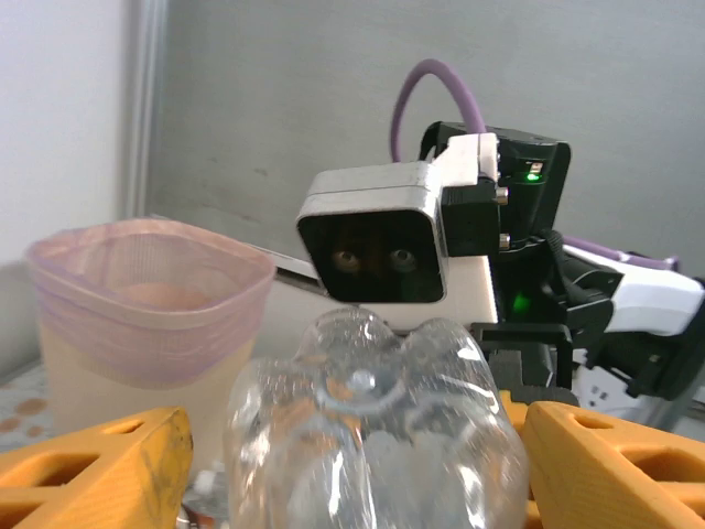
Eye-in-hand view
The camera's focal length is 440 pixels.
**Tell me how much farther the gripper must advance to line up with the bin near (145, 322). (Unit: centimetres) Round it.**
29 centimetres

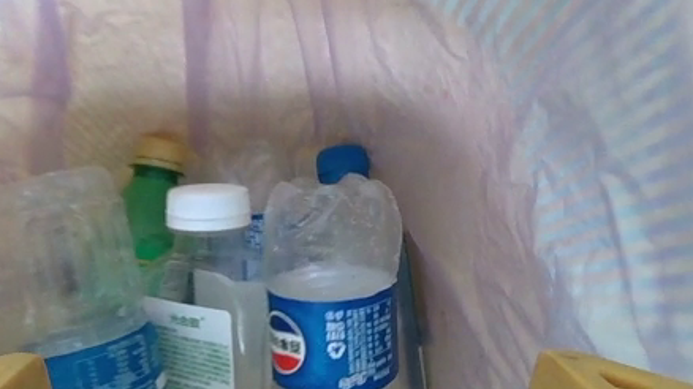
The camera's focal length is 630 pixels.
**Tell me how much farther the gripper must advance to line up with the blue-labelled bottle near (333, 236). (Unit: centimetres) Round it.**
16 centimetres

